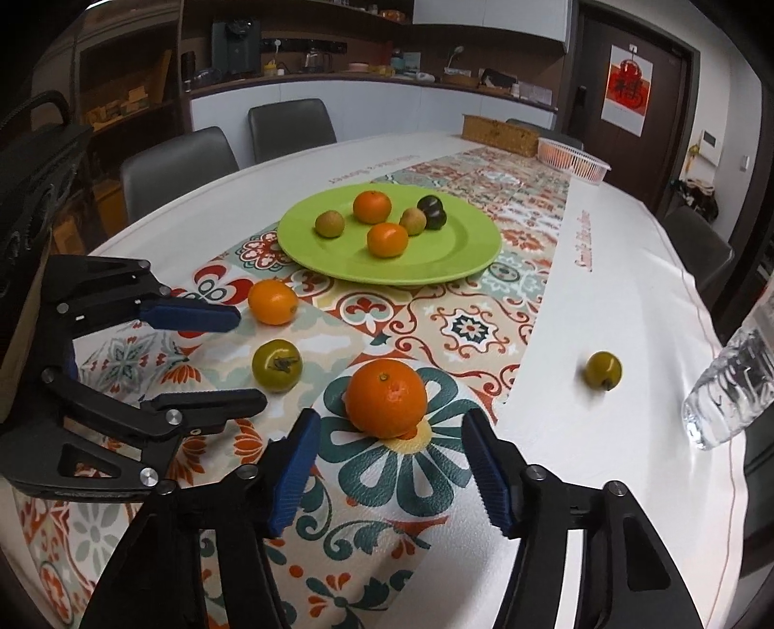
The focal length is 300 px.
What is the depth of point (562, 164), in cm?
69.8
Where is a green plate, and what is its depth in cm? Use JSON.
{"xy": [466, 245], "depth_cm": 26.4}
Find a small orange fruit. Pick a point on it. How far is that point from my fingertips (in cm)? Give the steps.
Where the fingertips would meet: at (394, 415), depth ~ 12.9 cm
Small orange fruit: at (388, 239), depth ~ 23.5 cm
Ahead = object depth - fingertip depth = 23.5 - 12.9 = 10.6 cm
Right of the fingertips ~ -0.4 cm
Down from the fingertips ~ -11.3 cm
Straight-line distance = sqrt(ahead**2 + right**2 + down**2) = sqrt(10.6**2 + (-0.4)**2 + (-11.3)**2) = 15.5 cm
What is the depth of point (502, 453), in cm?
8.6
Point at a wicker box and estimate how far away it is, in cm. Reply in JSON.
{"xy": [514, 138], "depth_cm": 75.3}
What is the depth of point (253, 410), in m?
0.127
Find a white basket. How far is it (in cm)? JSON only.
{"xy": [557, 156], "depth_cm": 69.2}
